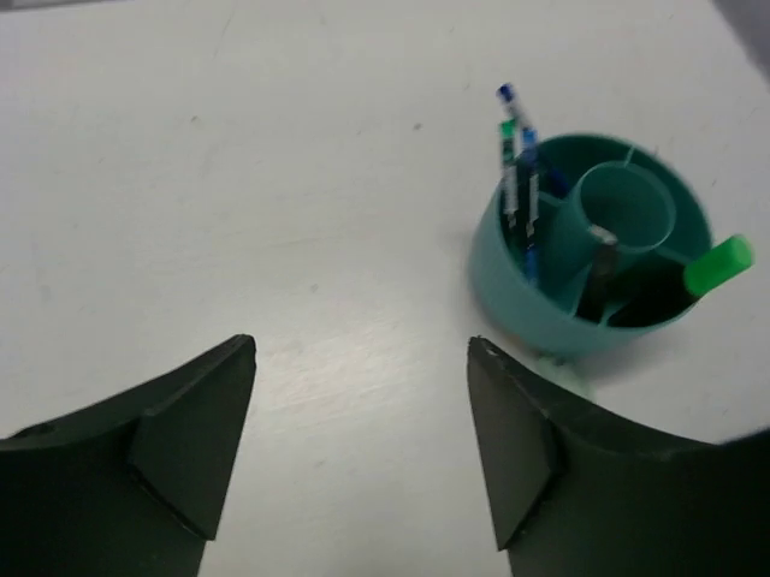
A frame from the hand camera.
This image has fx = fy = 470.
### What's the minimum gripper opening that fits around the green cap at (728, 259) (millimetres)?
19 mm

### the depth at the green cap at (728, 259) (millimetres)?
267 mm

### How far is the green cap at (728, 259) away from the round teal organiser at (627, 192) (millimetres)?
75 mm

